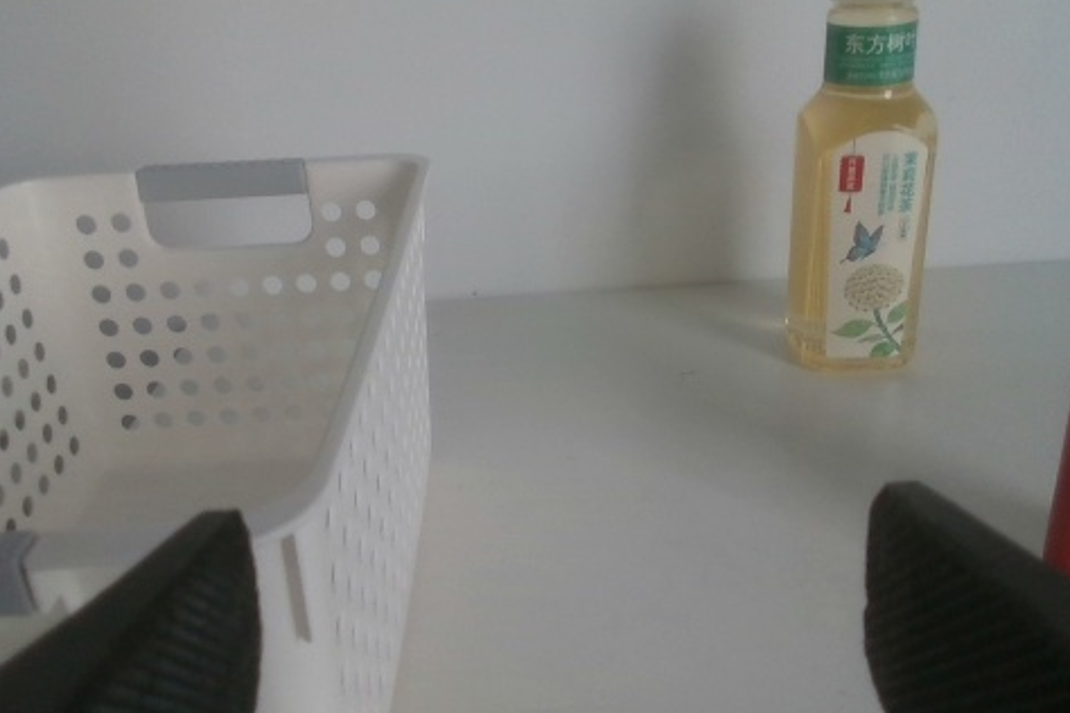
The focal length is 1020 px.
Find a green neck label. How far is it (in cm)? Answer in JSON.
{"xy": [870, 50], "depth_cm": 46.0}
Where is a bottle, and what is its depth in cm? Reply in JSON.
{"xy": [865, 122], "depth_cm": 46.6}
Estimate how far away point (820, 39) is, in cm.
57.3
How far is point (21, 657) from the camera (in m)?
0.084
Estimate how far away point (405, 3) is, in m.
0.555
